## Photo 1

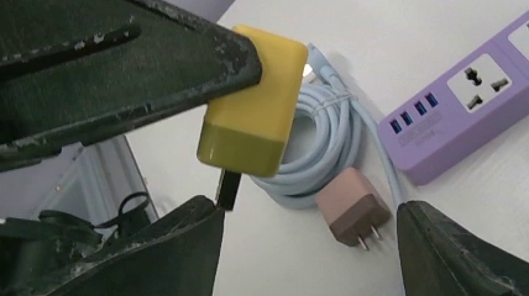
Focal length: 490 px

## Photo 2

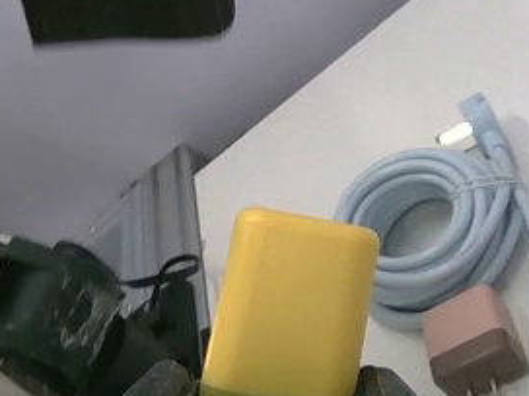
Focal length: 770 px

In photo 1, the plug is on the right.
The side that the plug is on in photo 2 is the right.
